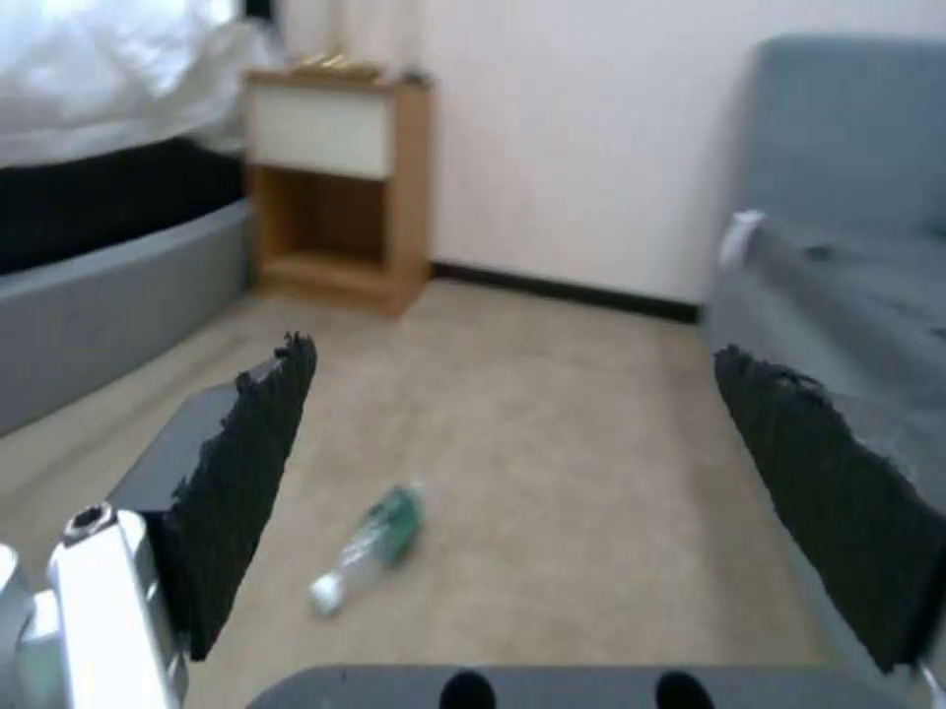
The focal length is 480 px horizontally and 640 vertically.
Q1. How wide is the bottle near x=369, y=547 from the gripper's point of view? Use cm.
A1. Roughly 6 cm

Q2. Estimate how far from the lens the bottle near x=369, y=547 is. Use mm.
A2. Roughly 594 mm

